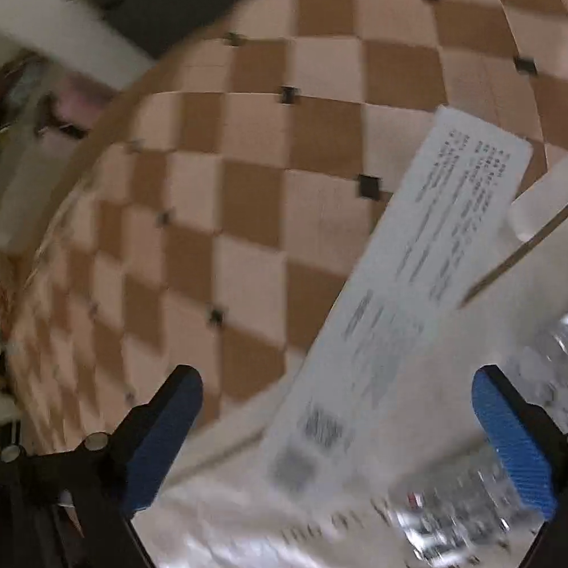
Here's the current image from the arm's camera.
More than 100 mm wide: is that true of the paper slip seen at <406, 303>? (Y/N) N.
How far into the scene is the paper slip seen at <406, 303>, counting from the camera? 6.7 in from the camera.
